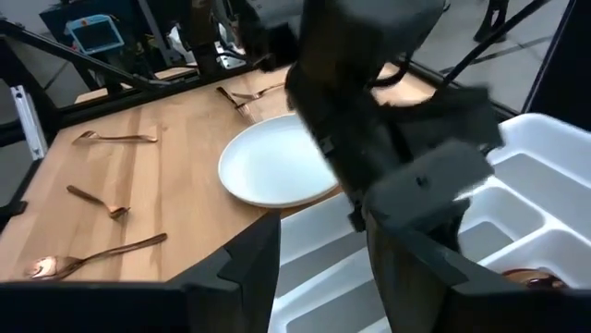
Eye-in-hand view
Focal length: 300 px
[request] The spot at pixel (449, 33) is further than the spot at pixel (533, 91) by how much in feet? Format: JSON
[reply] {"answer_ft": 4.8}
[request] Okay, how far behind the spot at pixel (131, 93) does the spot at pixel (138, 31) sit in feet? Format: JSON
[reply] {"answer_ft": 5.6}
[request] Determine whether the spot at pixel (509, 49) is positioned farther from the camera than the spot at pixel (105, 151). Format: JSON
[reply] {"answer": true}
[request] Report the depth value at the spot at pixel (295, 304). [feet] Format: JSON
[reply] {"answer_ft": 0.9}
